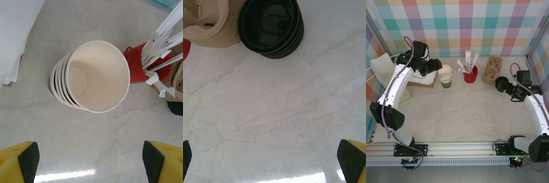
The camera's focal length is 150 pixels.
lateral delta fingertips to the lids at pixel (271, 26)
(in cm)
right 1.2 centimeters
How far in the gripper's pointing direction does the lids at pixel (271, 26) lie beyond the fingertips (cm)?
approx. 16.8 centimeters
vertical offset, wrist-cam image, gripper line to the lids at pixel (271, 26)
(in cm)
up 6.2 centimeters
